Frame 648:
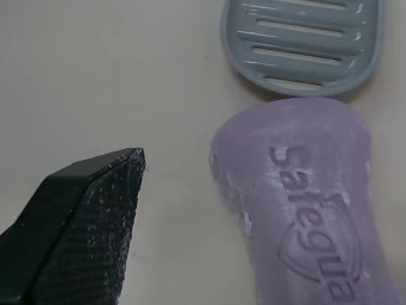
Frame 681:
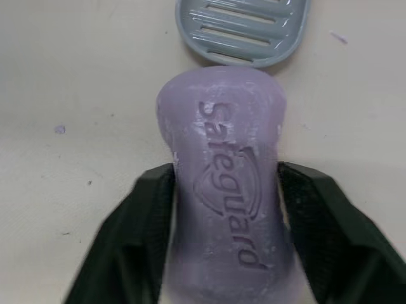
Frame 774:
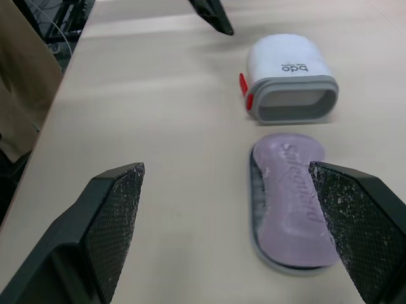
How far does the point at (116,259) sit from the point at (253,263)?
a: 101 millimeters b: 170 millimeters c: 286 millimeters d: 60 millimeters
a
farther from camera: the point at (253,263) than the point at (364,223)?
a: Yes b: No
a
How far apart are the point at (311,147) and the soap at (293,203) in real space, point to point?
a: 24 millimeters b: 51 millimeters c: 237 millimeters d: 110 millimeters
b
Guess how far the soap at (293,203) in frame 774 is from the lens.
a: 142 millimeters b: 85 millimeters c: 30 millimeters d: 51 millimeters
a
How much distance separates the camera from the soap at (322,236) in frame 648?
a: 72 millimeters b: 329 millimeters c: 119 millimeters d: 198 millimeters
c
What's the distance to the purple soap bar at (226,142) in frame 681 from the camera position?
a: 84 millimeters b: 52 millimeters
a
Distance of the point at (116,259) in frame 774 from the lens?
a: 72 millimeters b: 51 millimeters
a
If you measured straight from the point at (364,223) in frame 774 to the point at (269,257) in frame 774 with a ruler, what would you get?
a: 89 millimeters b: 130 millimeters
a
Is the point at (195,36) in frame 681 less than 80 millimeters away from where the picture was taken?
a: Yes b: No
b
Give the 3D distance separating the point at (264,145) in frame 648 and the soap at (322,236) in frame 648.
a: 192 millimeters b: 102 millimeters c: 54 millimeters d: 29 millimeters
d
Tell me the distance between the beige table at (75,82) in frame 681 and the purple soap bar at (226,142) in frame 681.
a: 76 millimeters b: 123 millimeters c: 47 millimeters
a
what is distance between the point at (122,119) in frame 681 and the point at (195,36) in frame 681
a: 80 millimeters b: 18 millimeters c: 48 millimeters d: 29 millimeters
c
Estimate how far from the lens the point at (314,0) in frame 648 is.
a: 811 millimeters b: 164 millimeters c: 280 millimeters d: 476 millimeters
b
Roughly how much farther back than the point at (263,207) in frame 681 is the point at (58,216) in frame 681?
20 millimeters
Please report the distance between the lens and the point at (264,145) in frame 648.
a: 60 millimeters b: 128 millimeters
b
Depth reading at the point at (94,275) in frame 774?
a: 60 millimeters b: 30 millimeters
a
